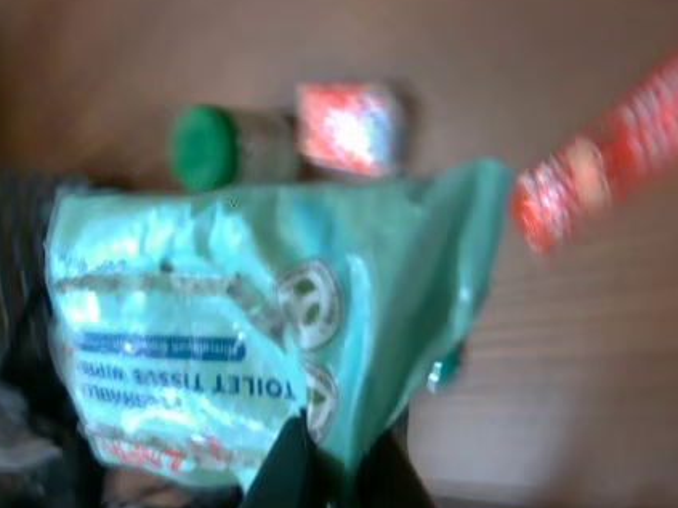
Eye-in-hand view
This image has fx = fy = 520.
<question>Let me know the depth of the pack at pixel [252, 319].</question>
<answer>Roughly 91 millimeters</answer>
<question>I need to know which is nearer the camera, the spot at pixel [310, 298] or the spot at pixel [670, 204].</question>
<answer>The spot at pixel [310, 298]</answer>
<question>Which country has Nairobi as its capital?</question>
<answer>Nairobi is the capital of Kenya.</answer>
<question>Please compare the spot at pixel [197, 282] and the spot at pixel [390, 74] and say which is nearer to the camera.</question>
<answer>The spot at pixel [197, 282]</answer>
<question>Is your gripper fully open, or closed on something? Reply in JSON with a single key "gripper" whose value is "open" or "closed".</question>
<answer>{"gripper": "closed"}</answer>
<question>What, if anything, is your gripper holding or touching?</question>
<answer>My gripper is holding a teal pack of toilet tissue wipes.</answer>
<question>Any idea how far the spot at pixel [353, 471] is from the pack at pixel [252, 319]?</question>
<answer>Roughly 31 millimeters</answer>
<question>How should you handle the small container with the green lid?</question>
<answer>Grip it gently around its body and keep it upright in case the lid is loose.</answer>
